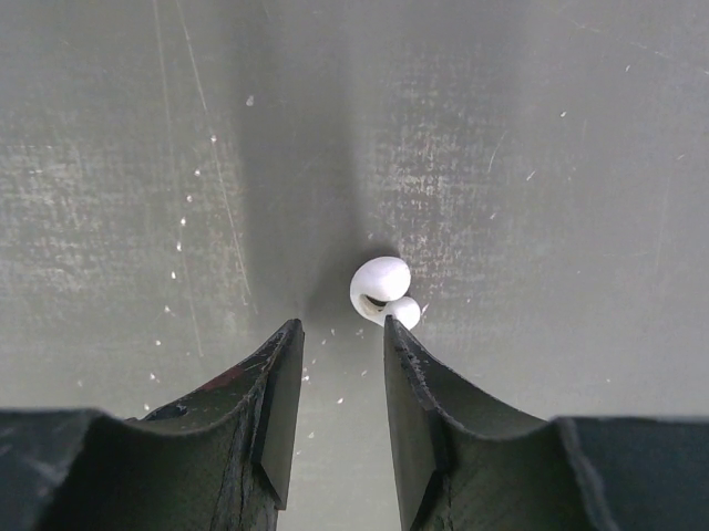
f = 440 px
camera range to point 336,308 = 6.2 inches.
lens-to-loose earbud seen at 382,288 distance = 5.6 inches.
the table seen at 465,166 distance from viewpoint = 5.6 inches.
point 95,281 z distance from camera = 5.7 inches.
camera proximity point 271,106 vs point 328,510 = Point 271,106.
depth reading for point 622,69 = 5.3 inches.
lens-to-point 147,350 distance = 6.2 inches.
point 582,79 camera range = 5.3 inches.
